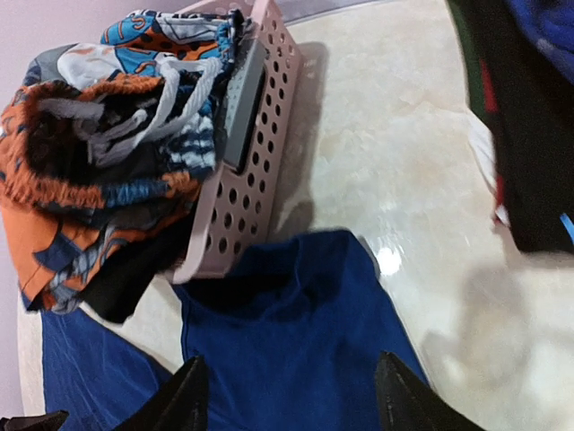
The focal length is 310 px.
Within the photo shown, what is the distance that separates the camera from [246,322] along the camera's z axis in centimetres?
21.1

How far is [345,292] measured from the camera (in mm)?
186

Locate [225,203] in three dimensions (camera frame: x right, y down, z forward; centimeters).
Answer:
(-3.6, -0.6, 17.1)

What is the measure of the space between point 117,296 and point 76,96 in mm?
93

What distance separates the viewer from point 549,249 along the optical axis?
0.275 feet

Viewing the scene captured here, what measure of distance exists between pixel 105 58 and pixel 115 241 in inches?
4.59

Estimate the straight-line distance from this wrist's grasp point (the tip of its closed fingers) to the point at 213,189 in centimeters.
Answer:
9.3

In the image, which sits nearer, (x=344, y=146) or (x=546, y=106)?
(x=546, y=106)

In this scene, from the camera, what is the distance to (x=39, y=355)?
392 mm

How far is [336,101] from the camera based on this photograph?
0.222 meters

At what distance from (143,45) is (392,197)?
0.251 metres

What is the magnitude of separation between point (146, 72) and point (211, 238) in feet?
0.348

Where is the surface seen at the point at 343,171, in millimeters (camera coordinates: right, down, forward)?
(38, -29, 208)

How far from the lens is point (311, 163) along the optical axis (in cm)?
22.1

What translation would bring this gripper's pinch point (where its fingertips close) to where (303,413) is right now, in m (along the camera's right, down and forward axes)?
(0.009, 0.083, 0.086)

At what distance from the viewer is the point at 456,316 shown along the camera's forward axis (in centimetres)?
15.5

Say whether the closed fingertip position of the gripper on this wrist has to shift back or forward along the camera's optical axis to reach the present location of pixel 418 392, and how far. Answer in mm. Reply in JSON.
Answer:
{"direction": "back", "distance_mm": 28}

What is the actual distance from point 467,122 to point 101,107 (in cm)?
21.4

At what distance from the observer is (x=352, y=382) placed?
0.171 meters

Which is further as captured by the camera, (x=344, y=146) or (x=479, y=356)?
(x=344, y=146)

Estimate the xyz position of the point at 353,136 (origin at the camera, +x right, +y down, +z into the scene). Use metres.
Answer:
(0.047, -0.056, 0.210)

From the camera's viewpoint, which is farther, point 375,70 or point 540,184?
point 375,70

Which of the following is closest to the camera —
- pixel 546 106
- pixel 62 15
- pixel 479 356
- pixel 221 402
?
pixel 546 106

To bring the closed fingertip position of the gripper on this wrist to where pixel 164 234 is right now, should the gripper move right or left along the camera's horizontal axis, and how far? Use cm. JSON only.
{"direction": "left", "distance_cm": 6.3}

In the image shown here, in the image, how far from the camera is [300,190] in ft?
0.722

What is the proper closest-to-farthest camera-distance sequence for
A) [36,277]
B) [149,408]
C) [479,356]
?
[149,408] < [36,277] < [479,356]

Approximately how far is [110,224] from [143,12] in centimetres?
20.5
